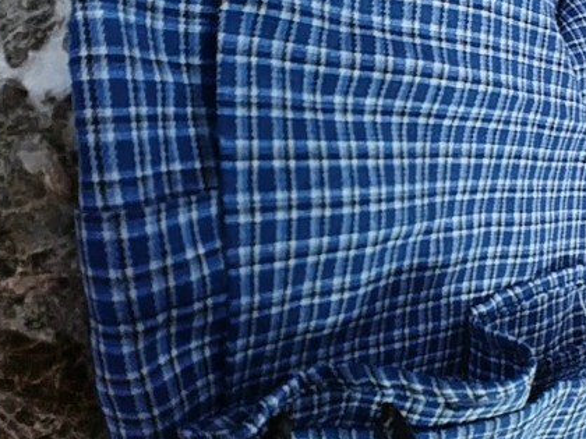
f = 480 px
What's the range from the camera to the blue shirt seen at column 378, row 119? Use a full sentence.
The photo places the blue shirt seen at column 378, row 119 at a depth of 100 millimetres.
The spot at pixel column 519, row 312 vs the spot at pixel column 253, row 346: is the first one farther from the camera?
yes
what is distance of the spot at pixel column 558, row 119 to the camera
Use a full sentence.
Looking through the camera, the spot at pixel column 558, row 119 is about 126 millimetres away.
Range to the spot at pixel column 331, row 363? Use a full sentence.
The depth of the spot at pixel column 331, row 363 is 102 millimetres.
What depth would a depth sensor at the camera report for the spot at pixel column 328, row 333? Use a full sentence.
In this image, the depth of the spot at pixel column 328, row 333 is roughly 101 millimetres.
